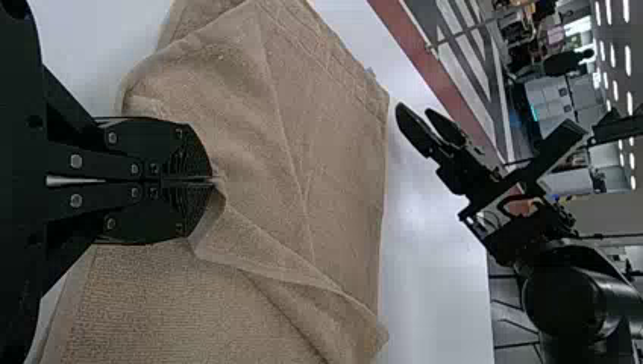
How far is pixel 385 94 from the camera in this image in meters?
0.556

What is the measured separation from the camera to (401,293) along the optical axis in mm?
478

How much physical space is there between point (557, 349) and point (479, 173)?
216mm

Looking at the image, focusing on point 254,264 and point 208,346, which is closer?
point 208,346

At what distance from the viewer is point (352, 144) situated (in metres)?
0.449

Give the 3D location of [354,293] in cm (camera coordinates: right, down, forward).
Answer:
(3.9, 13.5, 39.2)

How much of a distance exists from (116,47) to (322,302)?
27.8cm

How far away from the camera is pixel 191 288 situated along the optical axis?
0.240 m

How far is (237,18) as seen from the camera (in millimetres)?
294

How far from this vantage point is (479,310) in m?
0.707

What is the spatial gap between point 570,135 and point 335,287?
12.83 inches

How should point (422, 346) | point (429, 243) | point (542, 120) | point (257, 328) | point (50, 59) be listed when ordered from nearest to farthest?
point (50, 59)
point (257, 328)
point (422, 346)
point (429, 243)
point (542, 120)

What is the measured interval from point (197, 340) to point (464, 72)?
514.3 cm

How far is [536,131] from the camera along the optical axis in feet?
23.076

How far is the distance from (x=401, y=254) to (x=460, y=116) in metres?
3.946

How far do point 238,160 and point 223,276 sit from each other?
0.319ft

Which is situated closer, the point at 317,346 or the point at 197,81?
the point at 197,81

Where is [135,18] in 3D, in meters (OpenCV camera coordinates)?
(-0.143, -0.124, 0.249)

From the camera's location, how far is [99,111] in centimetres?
21.7

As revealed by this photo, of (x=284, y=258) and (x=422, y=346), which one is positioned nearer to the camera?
(x=284, y=258)

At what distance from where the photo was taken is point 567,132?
385 mm

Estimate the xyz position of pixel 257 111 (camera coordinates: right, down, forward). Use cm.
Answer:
(-6.1, -6.5, 31.0)

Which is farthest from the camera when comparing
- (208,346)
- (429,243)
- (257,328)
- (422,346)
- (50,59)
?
(429,243)
